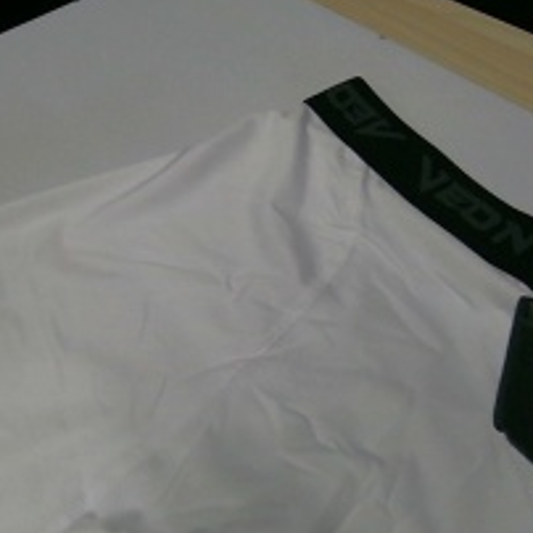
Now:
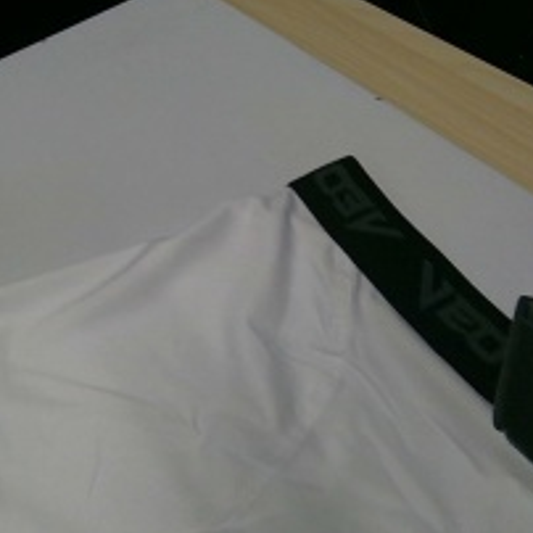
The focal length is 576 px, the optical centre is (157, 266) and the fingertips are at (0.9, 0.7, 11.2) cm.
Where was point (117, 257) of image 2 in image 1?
[154, 162]
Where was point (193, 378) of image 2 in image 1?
[225, 250]
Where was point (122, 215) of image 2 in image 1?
[157, 131]
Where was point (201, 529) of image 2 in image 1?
[237, 357]
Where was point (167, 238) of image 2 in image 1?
[198, 146]
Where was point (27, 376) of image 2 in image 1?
[80, 255]
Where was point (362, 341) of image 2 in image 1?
[371, 218]
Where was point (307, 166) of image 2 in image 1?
[320, 86]
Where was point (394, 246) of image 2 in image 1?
[397, 146]
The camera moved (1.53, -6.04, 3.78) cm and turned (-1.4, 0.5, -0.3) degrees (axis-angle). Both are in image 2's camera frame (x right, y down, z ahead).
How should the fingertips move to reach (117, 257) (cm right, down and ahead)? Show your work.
Match in image 1: (154, 162)
Lens distortion: small
With the camera's turn undone = (154, 162) rotated by (1.4, -0.5, 0.3) degrees = (150, 147)
Disparity in y = 147 - 257 = -110 px
Pixels from centre = 147 - 266 = -119 px
Depth = (focal length * move down - pixels from centre * move ahead) / disparity = (576 * (-6.04) - (-119) * 3.78) / (-110) = (-3479.04 - (-449.82)) / (-110) = -3029.22 / (-110) = 27.5 cm
Right of the camera = (x - centre x) * depth / focal length = (117 - 157) * 27.5 / 576 = -1.9 cm
Down from the camera = (y - centre y) * depth / focal length = (257 - 266) * 27.5 / 576 = -0.4 cm
Offset = (right, down, depth) - fingertips = (-1.9, -0.4, 27.5) - (0.9, 0.7, 11.2) = (-2.8, -1.1, 16.3) cm
Between the fingers? no
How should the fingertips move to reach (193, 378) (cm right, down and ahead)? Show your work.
Match in image 1: (225, 250)
Lens distortion: small
With the camera's turn undone = (225, 250) rotated by (1.4, -0.5, 0.3) degrees = (220, 236)
Disparity in y = 236 - 378 = -142 px
Pixels from centre = 236 - 266 = -30 px
Depth = (focal length * move down - pixels from centre * move ahead) / disparity = (576 * (-6.04) - (-30) * 3.78) / (-142) = (-3479.04 - (-113.4)) / (-142) = -3365.64 / (-142) = 23.7 cm
Right of the camera = (x - centre x) * depth / focal length = (193 - 157) * 23.7 / 576 = 1.5 cm
Down from the camera = (y - centre y) * depth / focal length = (378 - 266) * 23.7 / 576 = 4.6 cm
Offset = (right, down, depth) - fingertips = (1.5, 4.6, 23.7) - (0.9, 0.7, 11.2) = (0.6, 3.9, 12.5) cm
Between the fingers? no
